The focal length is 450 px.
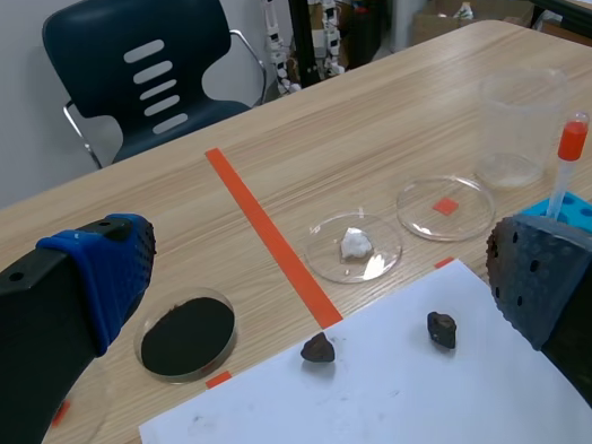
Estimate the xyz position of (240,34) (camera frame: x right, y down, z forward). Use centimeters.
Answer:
(-15.8, -52.8, 125.7)

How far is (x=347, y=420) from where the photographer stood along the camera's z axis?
0.303m

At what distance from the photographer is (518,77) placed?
43.8 centimetres

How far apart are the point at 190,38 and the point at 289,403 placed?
3.473ft

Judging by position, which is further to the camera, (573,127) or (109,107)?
(109,107)

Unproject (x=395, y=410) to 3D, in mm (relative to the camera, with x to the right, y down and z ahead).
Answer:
(69, 130, 303)

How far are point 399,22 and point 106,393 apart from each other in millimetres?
1877

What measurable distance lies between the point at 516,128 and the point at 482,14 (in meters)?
1.591

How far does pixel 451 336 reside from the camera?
1.060 ft

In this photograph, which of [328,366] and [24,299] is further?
[328,366]

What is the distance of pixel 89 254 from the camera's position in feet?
0.295

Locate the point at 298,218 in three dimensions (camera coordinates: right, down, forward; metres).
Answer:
(0.003, -0.003, 0.465)

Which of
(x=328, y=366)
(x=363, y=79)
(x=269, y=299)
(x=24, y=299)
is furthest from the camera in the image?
(x=363, y=79)

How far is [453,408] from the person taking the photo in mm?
298

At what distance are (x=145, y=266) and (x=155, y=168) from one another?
497 millimetres

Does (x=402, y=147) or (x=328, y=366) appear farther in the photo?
(x=402, y=147)

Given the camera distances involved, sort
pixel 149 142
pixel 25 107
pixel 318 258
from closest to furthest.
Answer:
pixel 318 258 → pixel 25 107 → pixel 149 142

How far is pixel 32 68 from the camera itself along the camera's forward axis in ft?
3.382

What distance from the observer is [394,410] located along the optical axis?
0.303 m

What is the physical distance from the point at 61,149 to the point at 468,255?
1.111 m

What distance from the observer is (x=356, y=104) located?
2.023ft

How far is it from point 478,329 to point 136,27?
1.040m

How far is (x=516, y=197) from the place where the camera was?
43.9cm
